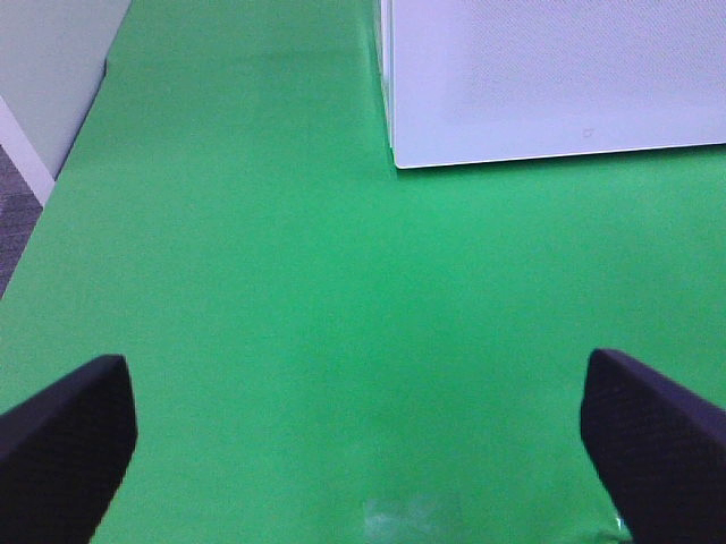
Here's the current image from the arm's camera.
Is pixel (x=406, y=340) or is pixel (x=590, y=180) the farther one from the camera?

pixel (x=590, y=180)

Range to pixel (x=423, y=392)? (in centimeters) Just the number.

39.4

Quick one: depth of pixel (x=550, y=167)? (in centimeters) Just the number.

54.7

